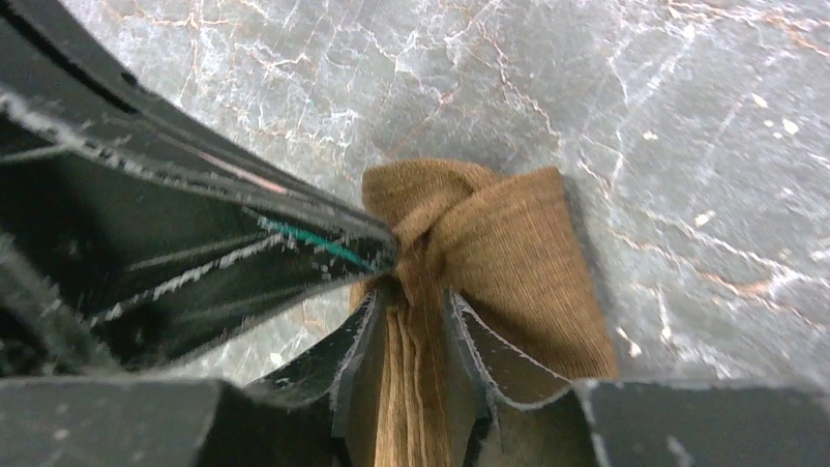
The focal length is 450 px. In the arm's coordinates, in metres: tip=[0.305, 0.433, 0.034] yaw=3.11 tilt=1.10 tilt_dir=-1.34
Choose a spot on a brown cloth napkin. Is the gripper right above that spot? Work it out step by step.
Brown cloth napkin: pixel (479, 222)
Going straight down, the gripper lands at: (415, 300)
Offset right in the image ≈ 0.024 m
Offset up in the image ≈ 0.024 m
Image right, in the arm's axes = (cos(yaw), sin(yaw)) = (cos(3.11), sin(3.11)) = (-1.000, 0.032)
Image up, in the arm's axes = (-sin(yaw), cos(yaw)) = (-0.032, -1.000)
Move = offset right · image right + offset up · image up = 0.024 · (-1.000, 0.032) + 0.024 · (-0.032, -1.000) = (-0.025, -0.023) m
Target = tip + move = (0.305, 0.433) + (-0.025, -0.023) = (0.280, 0.410) m
Distance to move = √((-0.025)² + (-0.023)²) = 0.034 m
Lined up (within 0.02 m)? 0.034 ≥ 0.02, so no
